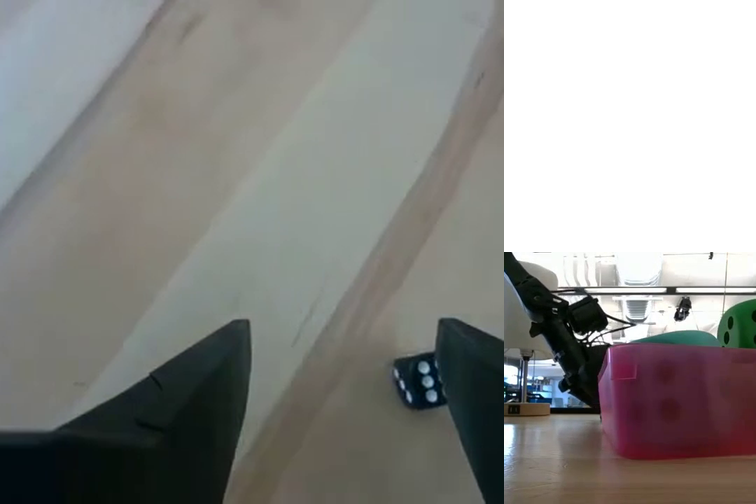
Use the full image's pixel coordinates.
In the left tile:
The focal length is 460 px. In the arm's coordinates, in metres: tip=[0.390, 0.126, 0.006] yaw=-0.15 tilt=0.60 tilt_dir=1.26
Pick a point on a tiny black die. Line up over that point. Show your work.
Tiny black die: pixel (414, 381)
Going straight down, the gripper lands at: (334, 340)
Error right in the image ≈ 0.019 m
Error up in the image ≈ -0.011 m
Image right, in the arm's axes = (cos(yaw), sin(yaw)) = (cos(-0.15), sin(-0.15)) = (0.989, -0.149)
Image up, in the arm's axes = (-sin(yaw), cos(yaw)) = (0.149, 0.989)
Move = error right × image right + error up × image up = 0.019 × (0.989, -0.149) + (-0.011) × (0.149, 0.989) = (0.017, -0.014) m
New position = tip + move = (0.390, 0.126) + (0.017, -0.014) = (0.407, 0.112) m
Length of the move = √(0.017² + (-0.014)²) = 0.022 m
Lined up before the move (within 0.02 m)? 0.022 ≥ 0.02, so no
